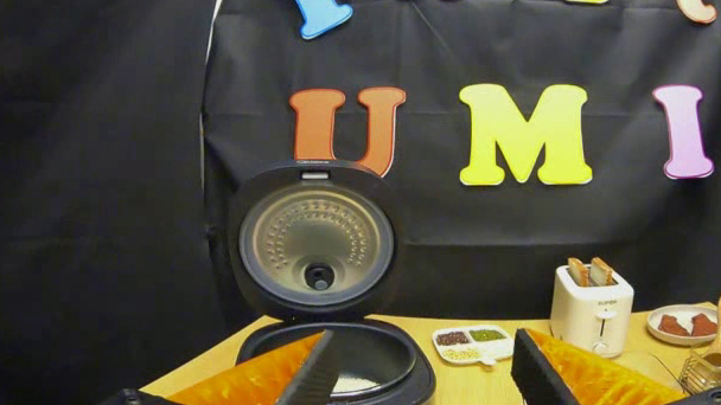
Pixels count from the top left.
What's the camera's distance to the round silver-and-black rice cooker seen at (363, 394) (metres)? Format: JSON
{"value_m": 0.308}

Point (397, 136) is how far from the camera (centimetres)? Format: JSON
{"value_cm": 88.7}

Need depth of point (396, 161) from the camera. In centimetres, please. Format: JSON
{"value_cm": 88.9}

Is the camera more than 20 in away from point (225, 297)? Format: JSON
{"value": true}

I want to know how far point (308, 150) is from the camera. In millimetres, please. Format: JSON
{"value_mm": 949}

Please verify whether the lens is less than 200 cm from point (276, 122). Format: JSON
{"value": true}

